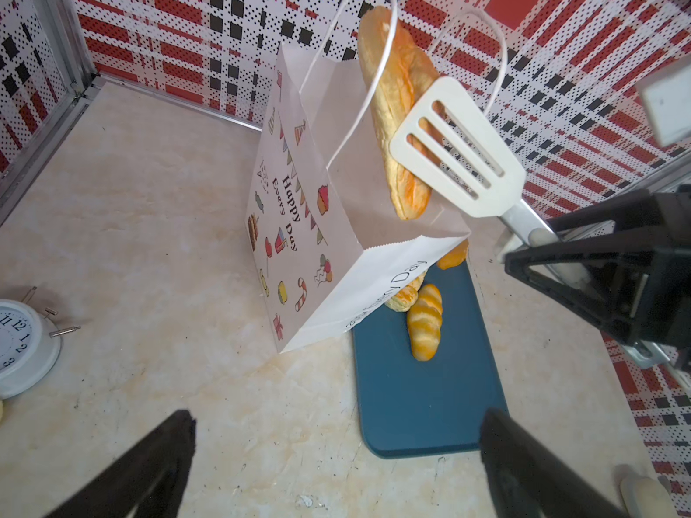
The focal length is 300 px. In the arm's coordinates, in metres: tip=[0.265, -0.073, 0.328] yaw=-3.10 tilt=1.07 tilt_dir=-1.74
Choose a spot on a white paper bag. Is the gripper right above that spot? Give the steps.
White paper bag: at (310, 272)
Spot straight below the gripper: (240, 453)
Offset right in the image ≈ 0.027 m
Offset up in the image ≈ 0.133 m
Image right, in the arm's axes = (cos(yaw), sin(yaw)) = (cos(-3.10), sin(-3.10)) = (-0.999, -0.042)
Image up, in the arm's axes = (-sin(yaw), cos(yaw)) = (0.042, -0.999)
Move = offset right × image right + offset up × image up = 0.027 × (-0.999, -0.042) + 0.133 × (0.042, -0.999) = (-0.021, -0.134) m
Target = tip + move = (0.265, -0.073) + (-0.021, -0.134) = (0.244, -0.207) m
Distance to move = √((-0.021)² + (-0.134)²) = 0.136 m
Lined up (within 0.02 m)? 0.136 ≥ 0.02, so no
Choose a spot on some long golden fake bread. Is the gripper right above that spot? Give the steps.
Long golden fake bread: at (392, 91)
Spot straight below the gripper: (240, 453)
Offset right in the image ≈ 0.035 m
Offset up in the image ≈ 0.179 m
Image right, in the arm's axes = (cos(yaw), sin(yaw)) = (cos(-3.10), sin(-3.10)) = (-0.999, -0.042)
Image up, in the arm's axes = (-sin(yaw), cos(yaw)) = (0.042, -0.999)
Move = offset right × image right + offset up × image up = 0.035 × (-0.999, -0.042) + 0.179 × (0.042, -0.999) = (-0.027, -0.180) m
Target = tip + move = (0.265, -0.073) + (-0.027, -0.180) = (0.238, -0.253) m
Distance to move = √((-0.027)² + (-0.180)²) = 0.182 m
Lined up (within 0.02 m)? 0.182 ≥ 0.02, so no
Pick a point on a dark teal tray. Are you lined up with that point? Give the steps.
Dark teal tray: at (424, 409)
Spot straight below the gripper: (240, 453)
Offset right in the image ≈ 0.260 m
Offset up in the image ≈ 0.051 m
Image right, in the arm's axes = (cos(yaw), sin(yaw)) = (cos(-3.10), sin(-3.10)) = (-0.999, -0.042)
Image up, in the arm's axes = (-sin(yaw), cos(yaw)) = (0.042, -0.999)
Move = offset right × image right + offset up × image up = 0.260 × (-0.999, -0.042) + 0.051 × (0.042, -0.999) = (-0.258, -0.062) m
Target = tip + move = (0.265, -0.073) + (-0.258, -0.062) = (0.007, -0.135) m
Distance to move = √((-0.258)² + (-0.062)²) = 0.265 m
Lined up (within 0.02 m)? 0.265 ≥ 0.02, so no
